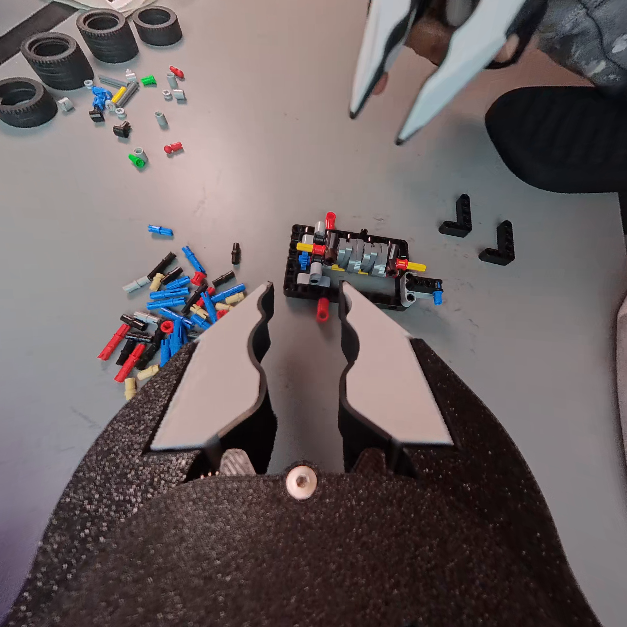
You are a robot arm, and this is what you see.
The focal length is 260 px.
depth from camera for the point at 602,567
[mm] 142
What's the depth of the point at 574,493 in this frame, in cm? 15.4
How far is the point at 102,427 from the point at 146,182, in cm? 18.0
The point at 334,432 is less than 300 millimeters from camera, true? yes
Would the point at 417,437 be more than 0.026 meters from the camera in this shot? yes
